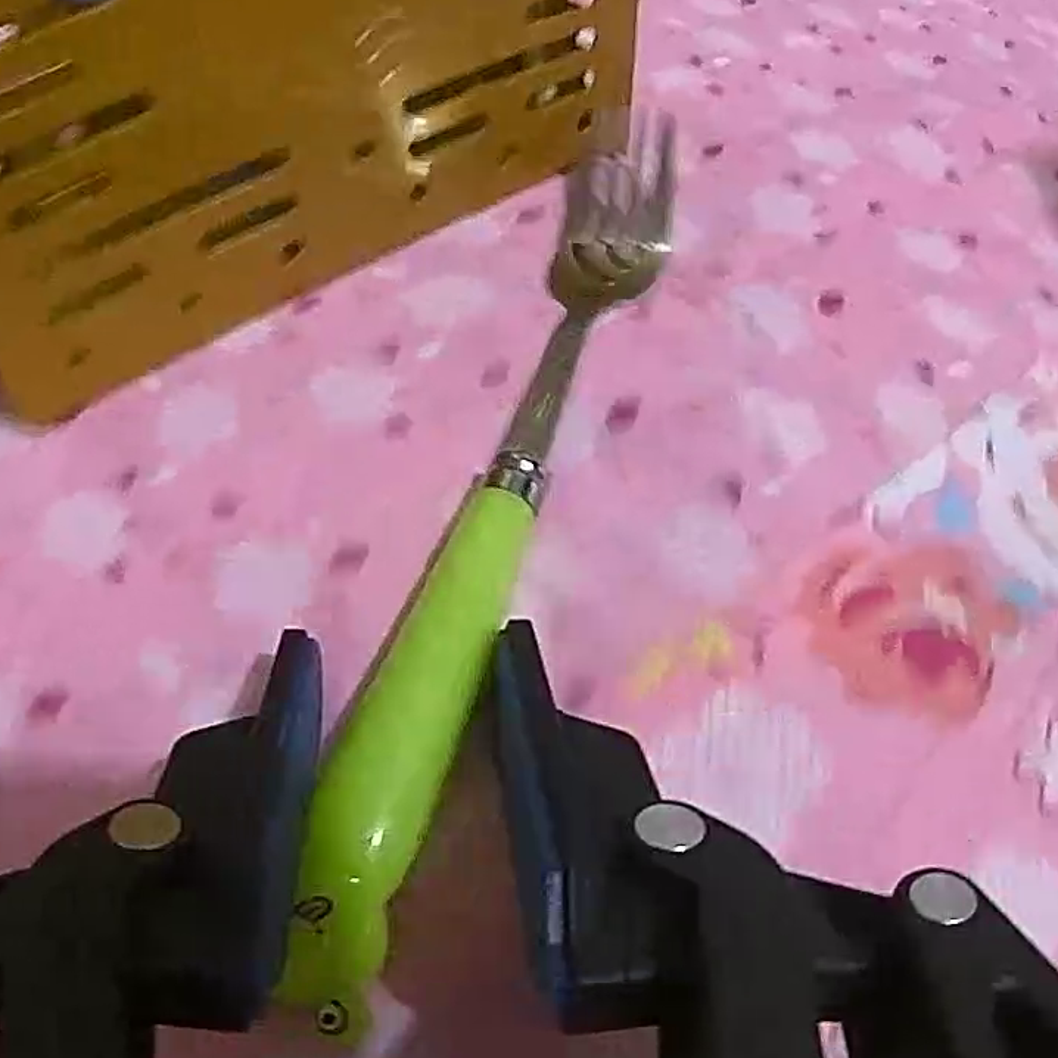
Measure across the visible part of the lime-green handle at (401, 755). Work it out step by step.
Actual size ≈ 1.4 cm
Edge pixels: (340, 735), (447, 771)
Size in the image = √((447 - 340)² + (771 - 735)²) = 113 px
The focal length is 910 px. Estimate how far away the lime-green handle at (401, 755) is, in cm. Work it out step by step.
Depth = focal length × actual size / size in the image = 910 × 1.4 / 113 = 11.3 cm
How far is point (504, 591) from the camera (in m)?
0.129
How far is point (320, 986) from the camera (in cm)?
9.3
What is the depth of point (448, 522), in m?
0.142
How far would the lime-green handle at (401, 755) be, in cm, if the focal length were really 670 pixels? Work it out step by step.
Depth = focal length × actual size / size in the image = 670 × 1.4 / 113 = 8.3 cm
